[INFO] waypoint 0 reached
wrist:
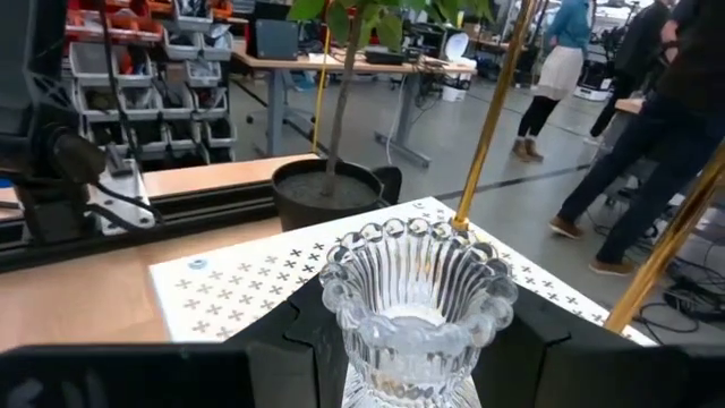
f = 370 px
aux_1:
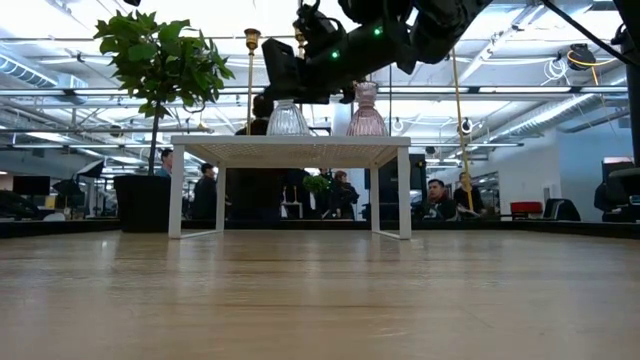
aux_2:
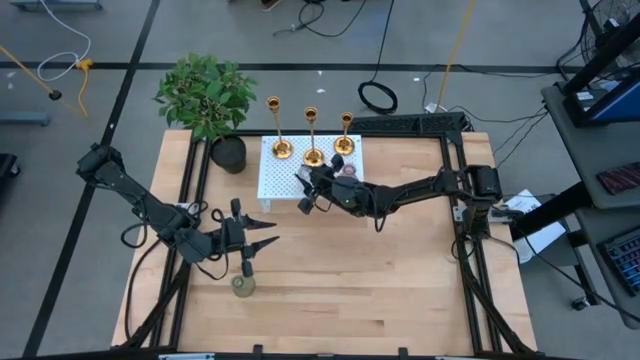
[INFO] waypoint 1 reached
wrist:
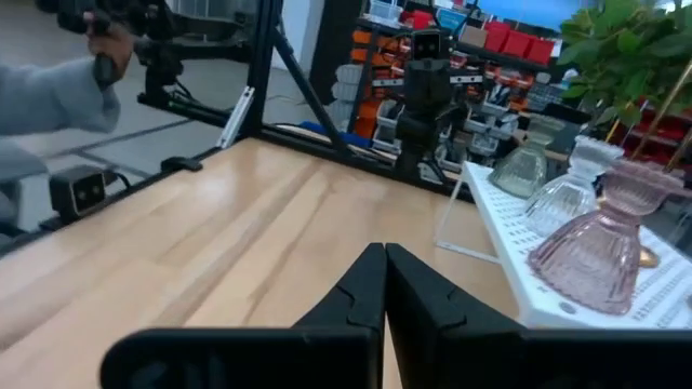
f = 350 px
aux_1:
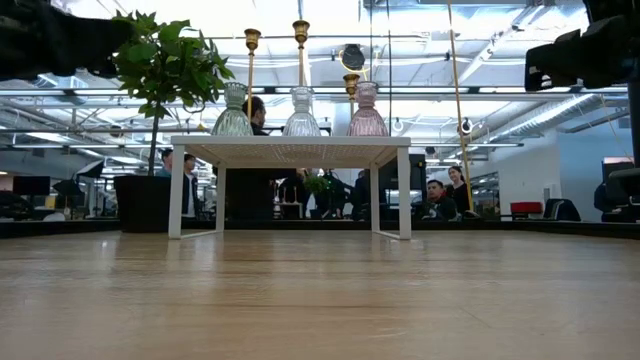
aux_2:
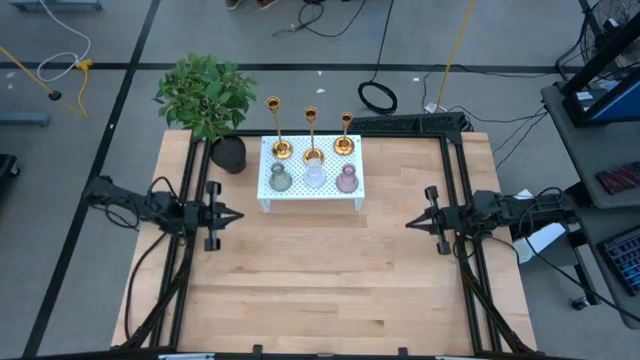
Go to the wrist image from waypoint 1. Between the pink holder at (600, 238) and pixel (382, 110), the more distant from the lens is pixel (382, 110).
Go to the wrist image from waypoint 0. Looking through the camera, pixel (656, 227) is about 2.43 m away.
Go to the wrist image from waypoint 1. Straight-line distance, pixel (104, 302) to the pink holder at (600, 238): 0.39 m.
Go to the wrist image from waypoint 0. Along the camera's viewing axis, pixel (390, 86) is 5.17 m out.
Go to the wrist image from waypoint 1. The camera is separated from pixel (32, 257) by 0.33 m.
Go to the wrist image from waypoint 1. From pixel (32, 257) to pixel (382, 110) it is 2.16 m.
